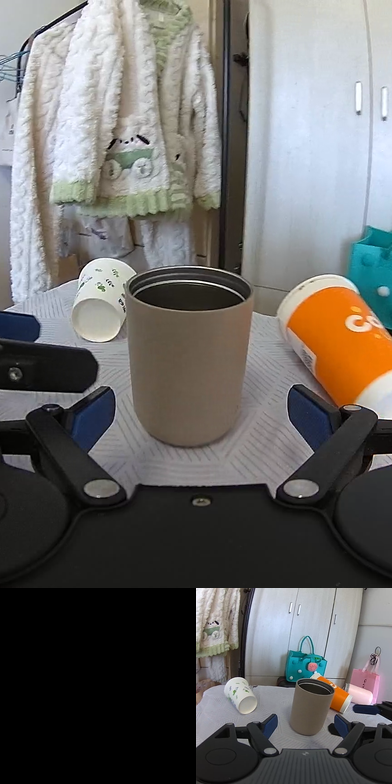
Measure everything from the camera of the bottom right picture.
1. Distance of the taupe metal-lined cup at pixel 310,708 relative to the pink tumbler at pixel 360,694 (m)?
0.268 m
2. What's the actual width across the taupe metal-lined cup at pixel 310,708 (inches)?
2.8 in
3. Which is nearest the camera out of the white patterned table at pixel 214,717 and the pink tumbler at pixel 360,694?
the white patterned table
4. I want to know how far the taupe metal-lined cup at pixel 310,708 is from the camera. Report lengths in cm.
20.9 cm
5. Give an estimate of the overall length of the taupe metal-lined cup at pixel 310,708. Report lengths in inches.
4.7 in
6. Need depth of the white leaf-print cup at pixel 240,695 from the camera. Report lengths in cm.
24.3 cm
